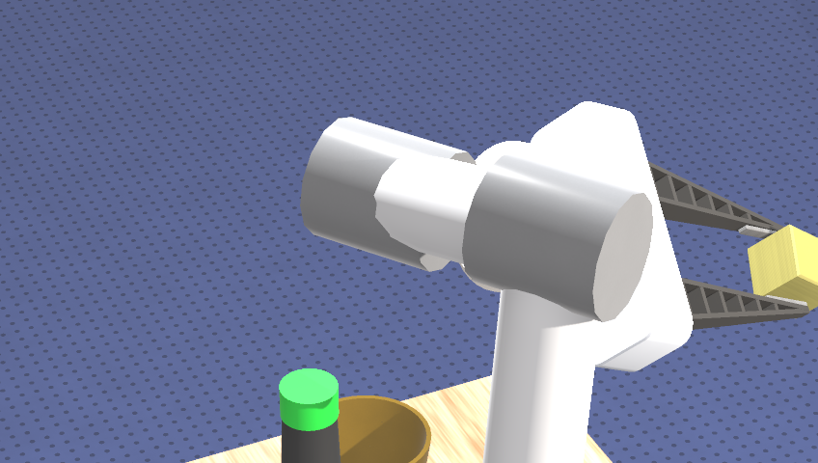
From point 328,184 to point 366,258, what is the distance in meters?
2.138

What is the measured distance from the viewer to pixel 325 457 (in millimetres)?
1445

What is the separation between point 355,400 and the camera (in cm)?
178.7

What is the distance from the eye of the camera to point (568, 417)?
1164 mm

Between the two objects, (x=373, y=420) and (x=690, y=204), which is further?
(x=373, y=420)

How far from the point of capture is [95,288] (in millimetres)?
3316

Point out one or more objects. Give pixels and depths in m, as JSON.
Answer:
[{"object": "block", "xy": [786, 265], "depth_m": 1.421}]

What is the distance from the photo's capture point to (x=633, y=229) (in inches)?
44.78

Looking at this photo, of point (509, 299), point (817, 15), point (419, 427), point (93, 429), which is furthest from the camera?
point (817, 15)

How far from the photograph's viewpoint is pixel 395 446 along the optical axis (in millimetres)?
1794

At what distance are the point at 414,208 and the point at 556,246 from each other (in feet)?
0.309

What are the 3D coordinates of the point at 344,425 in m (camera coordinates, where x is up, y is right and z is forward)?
(-0.123, -0.041, 1.792)

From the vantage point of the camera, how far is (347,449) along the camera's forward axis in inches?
70.86

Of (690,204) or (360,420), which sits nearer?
(690,204)

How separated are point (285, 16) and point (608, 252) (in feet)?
9.056

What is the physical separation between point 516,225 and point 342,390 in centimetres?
203.3

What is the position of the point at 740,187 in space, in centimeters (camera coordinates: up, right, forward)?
(5.4, 40.8, 349.2)

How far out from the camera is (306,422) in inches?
56.29
